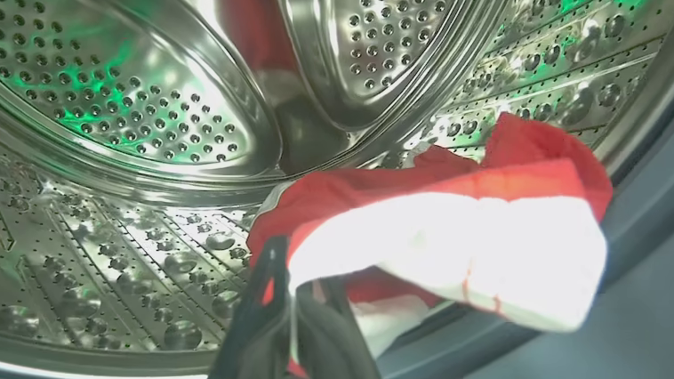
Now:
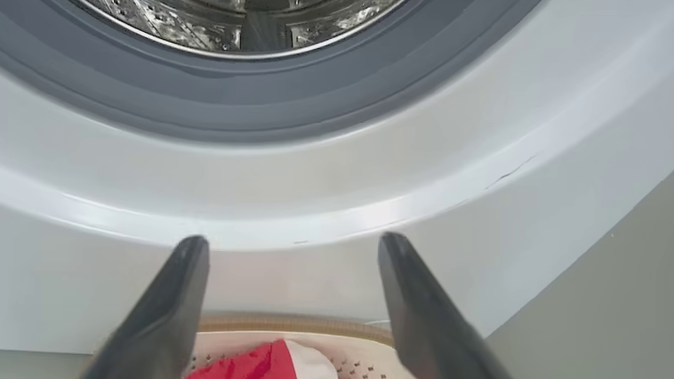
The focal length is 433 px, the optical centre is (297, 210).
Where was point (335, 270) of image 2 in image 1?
out of view
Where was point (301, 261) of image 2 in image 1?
out of view
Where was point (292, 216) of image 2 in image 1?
out of view
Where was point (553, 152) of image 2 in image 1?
out of view
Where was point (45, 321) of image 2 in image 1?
out of view
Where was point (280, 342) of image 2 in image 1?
out of view
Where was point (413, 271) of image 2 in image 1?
on the gripper
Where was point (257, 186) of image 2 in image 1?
out of view
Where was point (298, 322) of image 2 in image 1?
out of view
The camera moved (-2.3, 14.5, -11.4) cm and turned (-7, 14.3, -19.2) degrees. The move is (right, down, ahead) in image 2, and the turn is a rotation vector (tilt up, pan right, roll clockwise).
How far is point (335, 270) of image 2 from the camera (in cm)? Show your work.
Same point in image 1: out of view, so can't triangulate
Estimated depth ≈ 34.3 cm
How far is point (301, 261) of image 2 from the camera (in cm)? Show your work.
Same point in image 1: out of view, so can't triangulate
Estimated depth ≈ 33.0 cm
